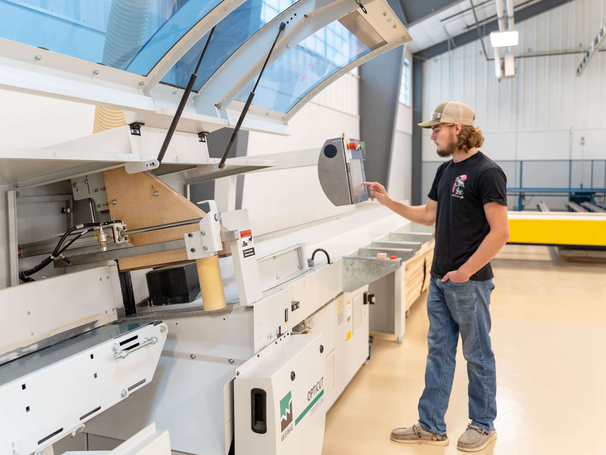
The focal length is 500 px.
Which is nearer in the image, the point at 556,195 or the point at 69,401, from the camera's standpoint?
the point at 69,401

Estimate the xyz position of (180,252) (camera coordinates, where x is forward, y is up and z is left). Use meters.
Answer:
(1.71, -0.09, 0.42)

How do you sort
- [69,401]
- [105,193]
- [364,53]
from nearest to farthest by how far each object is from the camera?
[69,401] < [105,193] < [364,53]

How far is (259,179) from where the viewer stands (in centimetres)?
432

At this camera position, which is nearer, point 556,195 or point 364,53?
point 364,53

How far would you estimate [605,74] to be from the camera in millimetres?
10817

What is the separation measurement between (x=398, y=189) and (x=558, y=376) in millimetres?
7662

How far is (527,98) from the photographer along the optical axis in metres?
11.4

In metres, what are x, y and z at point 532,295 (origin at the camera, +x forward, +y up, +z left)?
(5.27, -0.71, -2.40)

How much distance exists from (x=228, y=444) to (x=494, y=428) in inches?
55.3

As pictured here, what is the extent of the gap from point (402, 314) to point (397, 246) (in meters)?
0.92

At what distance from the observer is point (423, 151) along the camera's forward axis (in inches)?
471

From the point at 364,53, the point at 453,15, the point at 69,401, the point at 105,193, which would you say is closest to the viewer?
the point at 69,401

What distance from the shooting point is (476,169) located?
82.1 inches

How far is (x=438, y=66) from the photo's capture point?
1183cm

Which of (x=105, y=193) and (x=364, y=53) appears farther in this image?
(x=364, y=53)

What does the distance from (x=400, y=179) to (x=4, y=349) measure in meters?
9.90

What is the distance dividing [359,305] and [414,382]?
0.60 m

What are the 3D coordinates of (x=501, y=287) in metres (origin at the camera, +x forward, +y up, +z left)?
(5.61, -0.67, -2.21)

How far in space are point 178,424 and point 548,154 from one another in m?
11.5

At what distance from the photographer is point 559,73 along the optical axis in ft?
36.6

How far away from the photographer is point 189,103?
181 cm

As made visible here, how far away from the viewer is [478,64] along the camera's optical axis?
11.6 metres
